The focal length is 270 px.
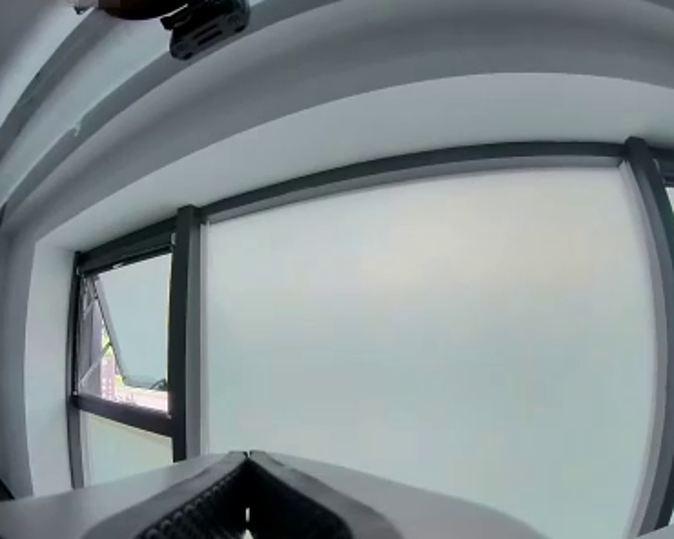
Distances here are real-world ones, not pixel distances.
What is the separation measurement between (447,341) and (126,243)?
4.455 ft

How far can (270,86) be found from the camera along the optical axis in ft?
2.24

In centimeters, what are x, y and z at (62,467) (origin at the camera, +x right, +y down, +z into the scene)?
(-137.5, 103.5, 73.2)

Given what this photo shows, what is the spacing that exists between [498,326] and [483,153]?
498 millimetres

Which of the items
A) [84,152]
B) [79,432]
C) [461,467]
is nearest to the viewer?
[461,467]

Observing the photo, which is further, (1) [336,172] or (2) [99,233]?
(2) [99,233]

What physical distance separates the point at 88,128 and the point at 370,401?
1.38 m

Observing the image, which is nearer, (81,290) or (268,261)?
(268,261)

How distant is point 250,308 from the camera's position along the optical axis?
0.92m

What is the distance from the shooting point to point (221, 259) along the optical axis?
0.99 metres

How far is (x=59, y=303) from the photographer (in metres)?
0.96

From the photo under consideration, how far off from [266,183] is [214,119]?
279mm

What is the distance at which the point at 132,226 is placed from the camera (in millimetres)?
1013

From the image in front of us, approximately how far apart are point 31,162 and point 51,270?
0.63 m

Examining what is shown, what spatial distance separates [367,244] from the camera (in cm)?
89.9

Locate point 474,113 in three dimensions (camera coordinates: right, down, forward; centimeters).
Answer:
(37.2, -40.2, 69.8)

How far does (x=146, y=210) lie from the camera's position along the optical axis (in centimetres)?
91.7

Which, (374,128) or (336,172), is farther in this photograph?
(336,172)

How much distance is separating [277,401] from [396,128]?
88.5 cm

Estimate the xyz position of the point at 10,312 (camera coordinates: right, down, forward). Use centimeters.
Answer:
(-181.8, 17.1, 84.3)

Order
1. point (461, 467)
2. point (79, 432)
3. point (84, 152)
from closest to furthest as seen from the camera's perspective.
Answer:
point (461, 467) → point (84, 152) → point (79, 432)

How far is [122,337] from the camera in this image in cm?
116.7

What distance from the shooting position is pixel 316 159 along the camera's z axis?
0.84 metres
